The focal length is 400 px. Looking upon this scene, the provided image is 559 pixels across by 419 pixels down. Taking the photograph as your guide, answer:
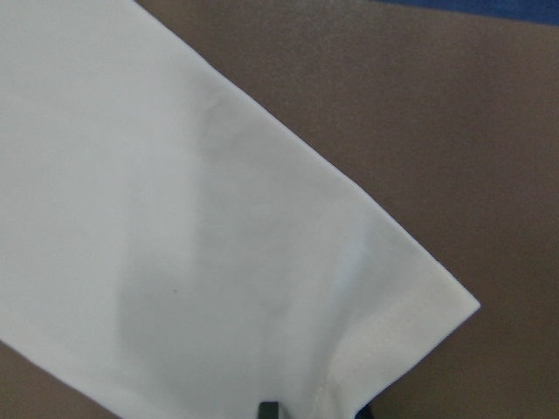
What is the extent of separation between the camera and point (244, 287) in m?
0.15

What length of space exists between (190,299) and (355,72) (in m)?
0.10

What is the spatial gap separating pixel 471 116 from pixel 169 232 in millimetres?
120

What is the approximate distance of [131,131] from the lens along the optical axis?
151 mm

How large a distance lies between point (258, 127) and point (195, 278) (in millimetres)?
61

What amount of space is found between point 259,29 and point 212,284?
0.10m

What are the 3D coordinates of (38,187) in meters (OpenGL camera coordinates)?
(-0.091, 0.008, -0.152)

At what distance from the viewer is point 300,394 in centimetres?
14.9

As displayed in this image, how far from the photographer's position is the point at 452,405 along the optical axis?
0.499 feet

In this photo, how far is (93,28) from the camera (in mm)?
150

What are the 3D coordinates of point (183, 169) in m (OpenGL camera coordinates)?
(-0.036, 0.014, -0.151)

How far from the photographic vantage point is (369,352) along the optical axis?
0.15 meters

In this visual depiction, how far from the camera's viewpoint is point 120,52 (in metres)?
0.15

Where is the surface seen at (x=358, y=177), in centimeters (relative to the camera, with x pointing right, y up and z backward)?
(2.9, 1.1, -15.0)

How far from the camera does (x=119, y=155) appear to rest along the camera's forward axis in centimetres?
15.1

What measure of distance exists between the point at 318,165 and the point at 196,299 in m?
0.07

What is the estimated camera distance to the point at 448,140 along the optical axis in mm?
149

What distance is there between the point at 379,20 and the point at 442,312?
111 mm
